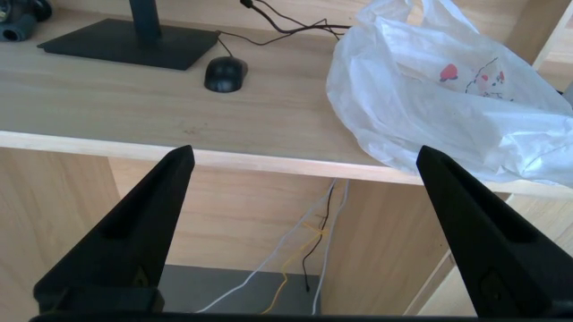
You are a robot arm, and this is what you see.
[request] depth of the point at [200, 304] relative to the point at [487, 98], how much more
Roughly is fine. Tell me briefly.
[reply] Around 88 cm, I think.
[request] Camera-wise, the point at [475, 255] or the point at [39, 58], which is closer? Tell me briefly.
[reply] Closer: the point at [475, 255]
[request] Depth reading at the point at [286, 219]? Roughly is fine. Answer in a sentence.
[reply] I'd say 103 cm.
